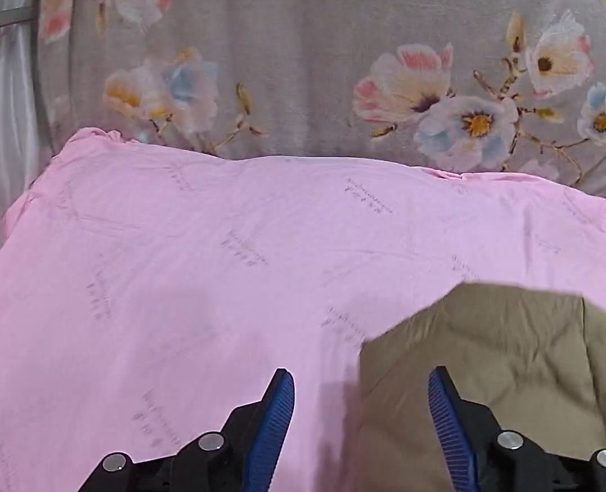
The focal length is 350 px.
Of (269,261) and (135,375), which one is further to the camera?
(269,261)

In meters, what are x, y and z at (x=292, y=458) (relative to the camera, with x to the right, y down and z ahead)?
(-0.015, 0.182, 0.258)

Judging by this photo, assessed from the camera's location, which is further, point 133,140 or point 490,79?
point 133,140

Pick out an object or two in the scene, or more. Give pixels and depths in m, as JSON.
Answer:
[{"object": "pink sheet", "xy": [192, 268], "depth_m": 0.460}, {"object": "tan quilted padded garment", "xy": [523, 369], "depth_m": 0.173}, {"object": "grey floral blanket", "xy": [360, 32], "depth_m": 0.506}]

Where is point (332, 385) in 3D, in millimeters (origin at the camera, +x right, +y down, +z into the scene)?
(27, 138, 324)

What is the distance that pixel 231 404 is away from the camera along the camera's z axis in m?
0.303

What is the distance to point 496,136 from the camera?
2.019 feet

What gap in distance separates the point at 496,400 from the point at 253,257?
1.240 ft

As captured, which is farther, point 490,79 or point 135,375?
point 490,79

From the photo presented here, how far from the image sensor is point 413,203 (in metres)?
0.582

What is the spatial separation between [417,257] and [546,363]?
1.071 feet

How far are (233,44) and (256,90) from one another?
106 mm

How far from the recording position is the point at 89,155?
602 mm

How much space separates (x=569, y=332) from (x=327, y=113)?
0.574 meters

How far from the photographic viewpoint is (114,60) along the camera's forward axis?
56.0 cm

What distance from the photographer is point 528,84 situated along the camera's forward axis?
0.512m

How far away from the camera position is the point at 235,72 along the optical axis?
582 mm

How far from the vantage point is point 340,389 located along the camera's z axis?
32.0cm
